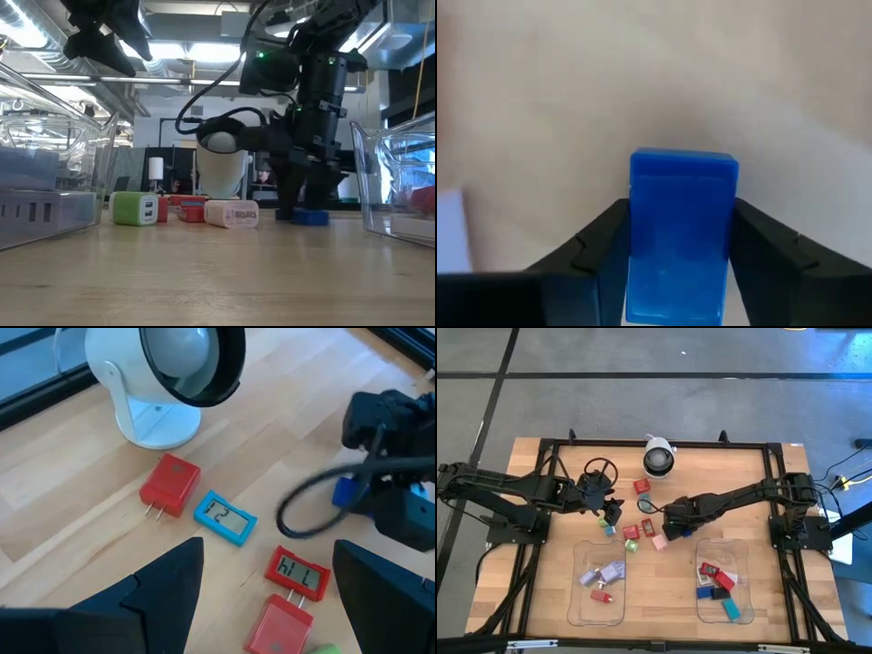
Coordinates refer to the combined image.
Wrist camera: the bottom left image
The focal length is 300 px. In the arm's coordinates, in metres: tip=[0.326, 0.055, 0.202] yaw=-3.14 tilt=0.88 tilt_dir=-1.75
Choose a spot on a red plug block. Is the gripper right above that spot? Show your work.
Red plug block: at (170, 483)
Where the gripper would land: (204, 622)
Error right in the image ≈ -0.048 m
Error up in the image ≈ 0.133 m
Image right, in the arm's axes = (cos(yaw), sin(yaw)) = (cos(-3.14), sin(-3.14)) = (-1.000, -0.002)
Image up, in the arm's axes = (-sin(yaw), cos(yaw)) = (0.002, -1.000)
Move = error right * image right + error up * image up = -0.048 * (-1.000, -0.002) + 0.133 * (0.002, -1.000) = (0.048, -0.133) m
Target = tip + move = (0.326, 0.055) + (0.048, -0.133) = (0.374, -0.078) m
Distance to move = sqrt(0.048^2 + (-0.133)^2) = 0.141 m
Lined up (within 0.02 m)? 0.141 >= 0.02, so no
